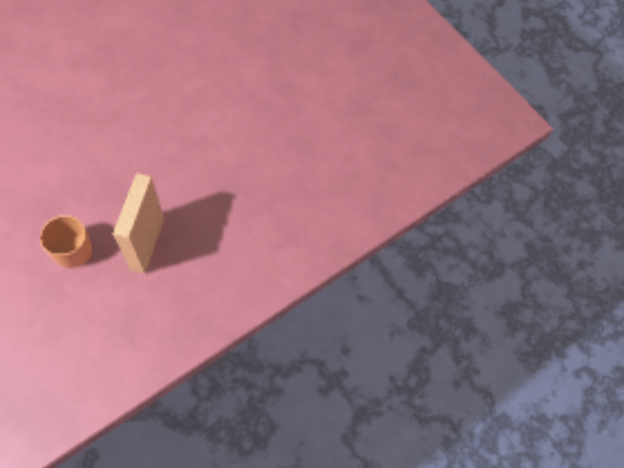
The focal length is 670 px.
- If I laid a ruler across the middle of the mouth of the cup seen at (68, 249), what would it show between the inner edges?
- About 54 millimetres
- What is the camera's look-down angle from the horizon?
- About 64 deg
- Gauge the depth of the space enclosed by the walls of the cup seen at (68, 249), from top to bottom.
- About 44 millimetres
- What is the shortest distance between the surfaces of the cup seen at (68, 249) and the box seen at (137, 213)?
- About 55 millimetres
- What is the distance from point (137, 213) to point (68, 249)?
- About 154 millimetres
